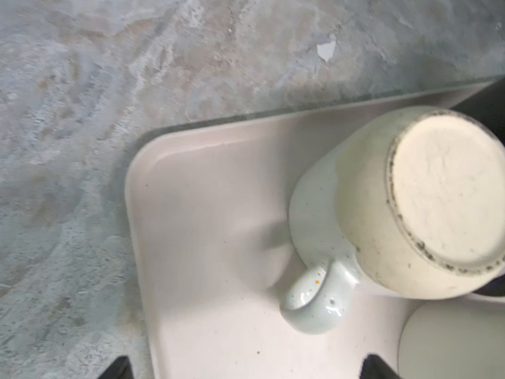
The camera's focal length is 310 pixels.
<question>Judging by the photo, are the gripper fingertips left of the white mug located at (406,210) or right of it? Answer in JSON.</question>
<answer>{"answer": "left"}</answer>
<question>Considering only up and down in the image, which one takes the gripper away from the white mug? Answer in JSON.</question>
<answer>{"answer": "down"}</answer>
